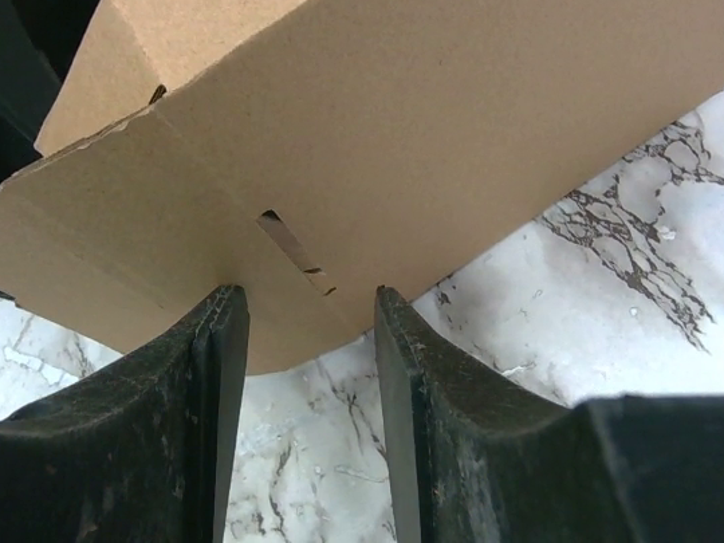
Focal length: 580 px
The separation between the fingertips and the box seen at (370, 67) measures 6.2 cm.
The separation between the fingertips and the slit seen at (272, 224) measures 2.4 cm.
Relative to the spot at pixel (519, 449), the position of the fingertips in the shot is higher.
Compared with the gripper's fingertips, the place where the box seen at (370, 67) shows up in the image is higher.
